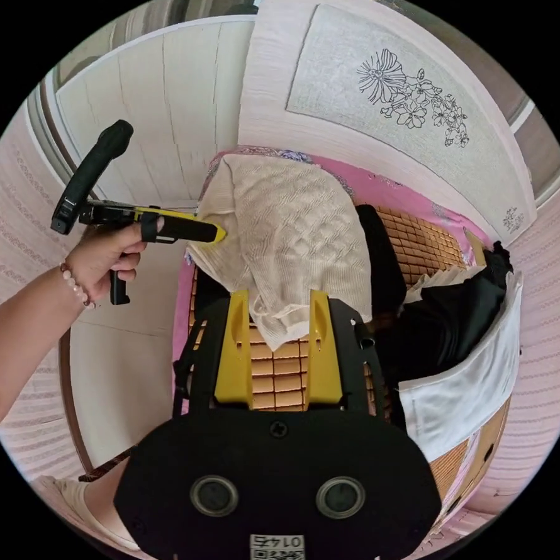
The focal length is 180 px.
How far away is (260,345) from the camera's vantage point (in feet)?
0.837

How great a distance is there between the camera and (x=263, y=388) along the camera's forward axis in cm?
23.2

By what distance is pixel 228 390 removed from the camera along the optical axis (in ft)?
0.191

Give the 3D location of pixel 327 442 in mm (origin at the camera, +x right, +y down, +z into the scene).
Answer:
(14, 47, 37)

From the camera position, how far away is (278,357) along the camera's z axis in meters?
0.253

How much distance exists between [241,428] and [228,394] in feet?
0.059

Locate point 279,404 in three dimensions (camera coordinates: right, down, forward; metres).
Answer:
(-0.001, 0.187, 0.226)

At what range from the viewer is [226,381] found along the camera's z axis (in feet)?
0.201

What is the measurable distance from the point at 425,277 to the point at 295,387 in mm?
362

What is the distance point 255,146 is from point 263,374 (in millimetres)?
567

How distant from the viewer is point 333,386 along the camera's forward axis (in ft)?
0.195

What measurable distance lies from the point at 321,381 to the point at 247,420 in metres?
0.032

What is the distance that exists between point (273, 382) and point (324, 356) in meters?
0.207

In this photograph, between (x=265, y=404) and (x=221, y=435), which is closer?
(x=221, y=435)

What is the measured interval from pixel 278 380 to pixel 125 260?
10.26 inches

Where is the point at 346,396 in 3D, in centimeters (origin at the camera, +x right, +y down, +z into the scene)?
(2.5, 4.4, 5.5)

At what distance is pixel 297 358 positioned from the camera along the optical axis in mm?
257

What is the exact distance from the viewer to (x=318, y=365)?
68 millimetres

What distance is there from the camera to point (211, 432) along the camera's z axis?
0.039 metres
